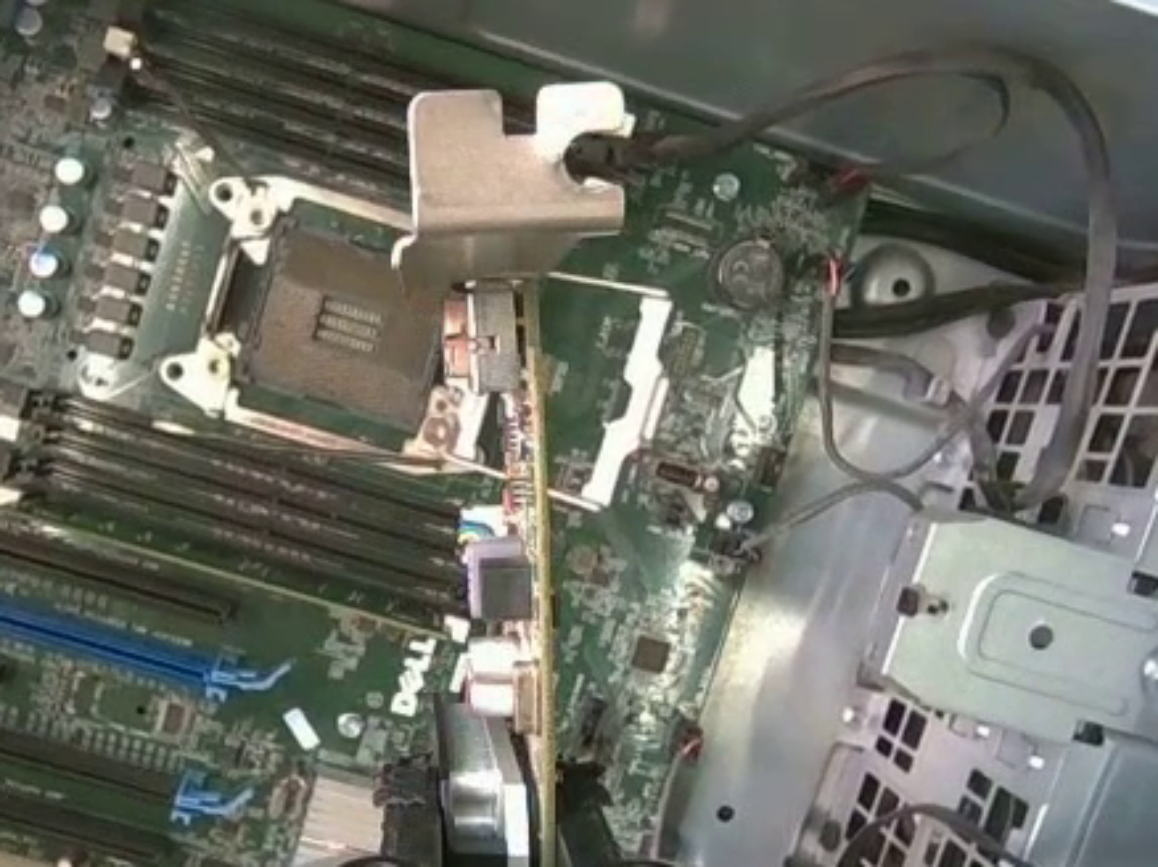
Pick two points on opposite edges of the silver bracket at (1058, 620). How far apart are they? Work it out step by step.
Physical span ≈ 4.9 cm
Edge pixels: (1025, 733), (1081, 545)
Apparent span = √((1081 − 1025)² + (733 − 545)²) = 196 px
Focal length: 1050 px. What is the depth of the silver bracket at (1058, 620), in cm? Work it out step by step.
Distance = focal length × physical span ÷ apparent span = 1050 × 4.9 ÷ 196 = 26.2 cm
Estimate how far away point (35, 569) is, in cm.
32.2
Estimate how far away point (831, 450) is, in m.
0.311
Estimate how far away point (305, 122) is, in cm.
31.3
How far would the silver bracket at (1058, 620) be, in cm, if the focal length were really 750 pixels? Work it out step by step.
Distance = focal length × physical span ÷ apparent span = 750 × 4.9 ÷ 196 = 18.8 cm
